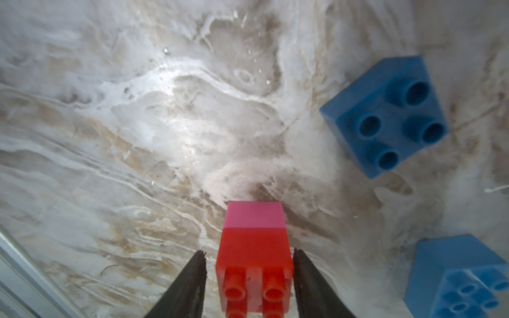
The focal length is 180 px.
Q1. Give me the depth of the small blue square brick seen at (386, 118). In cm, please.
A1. 6.5

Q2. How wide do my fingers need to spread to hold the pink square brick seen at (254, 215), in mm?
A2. 15

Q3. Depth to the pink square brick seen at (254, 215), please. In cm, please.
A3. 9.7

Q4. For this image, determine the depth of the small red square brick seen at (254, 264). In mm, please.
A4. 75

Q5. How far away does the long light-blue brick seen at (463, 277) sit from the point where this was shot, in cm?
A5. 9.8

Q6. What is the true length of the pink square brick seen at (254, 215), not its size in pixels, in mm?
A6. 31

